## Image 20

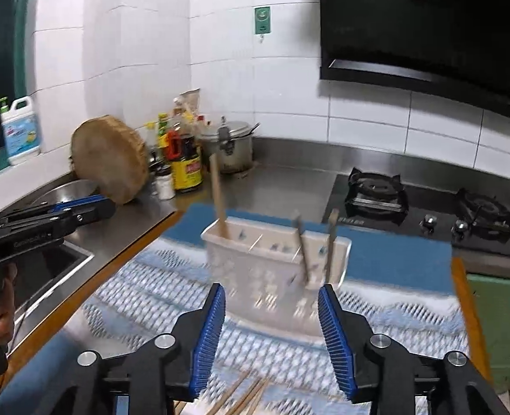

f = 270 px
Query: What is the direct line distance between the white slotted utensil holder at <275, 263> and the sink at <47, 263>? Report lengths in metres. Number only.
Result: 0.645
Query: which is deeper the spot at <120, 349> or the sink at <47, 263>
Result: sink at <47, 263>
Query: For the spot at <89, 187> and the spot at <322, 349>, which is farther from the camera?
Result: spot at <89, 187>
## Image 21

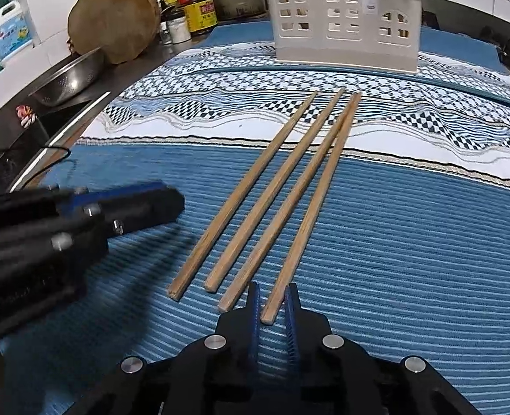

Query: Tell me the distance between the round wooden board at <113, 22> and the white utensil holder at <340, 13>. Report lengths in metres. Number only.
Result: 0.725
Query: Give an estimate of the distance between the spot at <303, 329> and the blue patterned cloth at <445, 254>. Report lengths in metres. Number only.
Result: 0.098
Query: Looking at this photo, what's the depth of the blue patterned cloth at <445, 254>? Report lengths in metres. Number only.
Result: 0.122
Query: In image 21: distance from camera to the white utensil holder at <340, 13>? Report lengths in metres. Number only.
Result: 0.246
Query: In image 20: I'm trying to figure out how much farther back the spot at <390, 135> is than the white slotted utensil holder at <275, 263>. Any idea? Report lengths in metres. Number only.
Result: 0.636
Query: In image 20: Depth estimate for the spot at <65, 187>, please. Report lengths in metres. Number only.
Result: 0.831
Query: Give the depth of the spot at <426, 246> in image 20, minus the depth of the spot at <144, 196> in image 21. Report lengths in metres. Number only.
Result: 0.393
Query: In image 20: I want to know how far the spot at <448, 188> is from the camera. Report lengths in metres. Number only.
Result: 0.902
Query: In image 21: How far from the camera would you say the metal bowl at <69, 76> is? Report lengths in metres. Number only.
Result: 0.548
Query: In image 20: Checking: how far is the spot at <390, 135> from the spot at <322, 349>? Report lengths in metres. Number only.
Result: 0.908
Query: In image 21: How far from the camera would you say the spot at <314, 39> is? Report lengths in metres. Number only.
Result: 0.286
